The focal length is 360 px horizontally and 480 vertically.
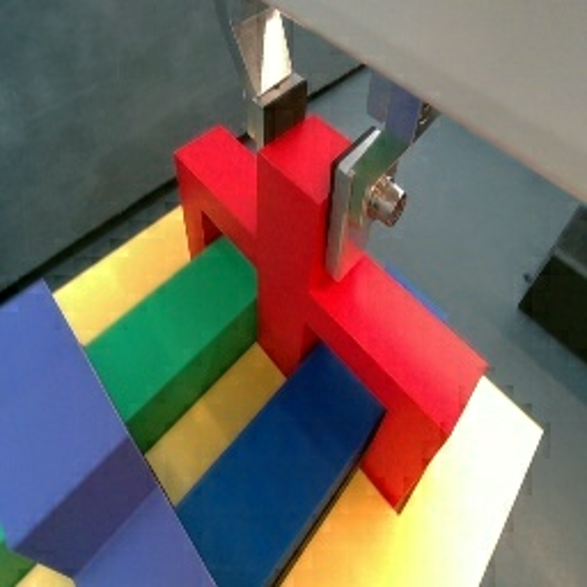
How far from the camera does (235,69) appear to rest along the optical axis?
0.365 meters

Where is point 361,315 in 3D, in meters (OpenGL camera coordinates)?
(0.028, -0.006, -0.138)

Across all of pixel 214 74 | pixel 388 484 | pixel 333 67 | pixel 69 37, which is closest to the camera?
pixel 388 484

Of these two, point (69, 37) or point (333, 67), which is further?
point (333, 67)

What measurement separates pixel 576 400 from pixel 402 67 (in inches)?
10.79

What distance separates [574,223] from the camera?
0.303m

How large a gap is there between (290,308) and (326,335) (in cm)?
2.1

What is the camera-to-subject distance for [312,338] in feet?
0.546

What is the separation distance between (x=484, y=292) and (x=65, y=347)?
0.976ft

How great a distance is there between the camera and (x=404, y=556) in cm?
15.1

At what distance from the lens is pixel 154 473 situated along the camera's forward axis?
164 mm

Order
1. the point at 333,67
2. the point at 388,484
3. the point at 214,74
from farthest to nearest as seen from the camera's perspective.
the point at 333,67, the point at 214,74, the point at 388,484

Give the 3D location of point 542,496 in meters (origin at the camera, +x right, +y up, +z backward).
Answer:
(0.158, -0.093, -0.219)

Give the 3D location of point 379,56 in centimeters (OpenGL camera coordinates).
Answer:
(1.9, 3.7, -7.3)

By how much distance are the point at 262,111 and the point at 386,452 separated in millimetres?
111

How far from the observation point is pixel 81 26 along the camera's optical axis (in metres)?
0.287

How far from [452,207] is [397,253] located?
3.22 inches

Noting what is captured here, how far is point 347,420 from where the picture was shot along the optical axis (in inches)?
5.93

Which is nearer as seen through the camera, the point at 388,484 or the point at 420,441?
the point at 420,441

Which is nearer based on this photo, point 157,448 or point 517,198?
point 157,448

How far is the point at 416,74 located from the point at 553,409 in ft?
0.850

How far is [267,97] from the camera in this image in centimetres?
12.6

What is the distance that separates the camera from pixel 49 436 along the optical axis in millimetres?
93
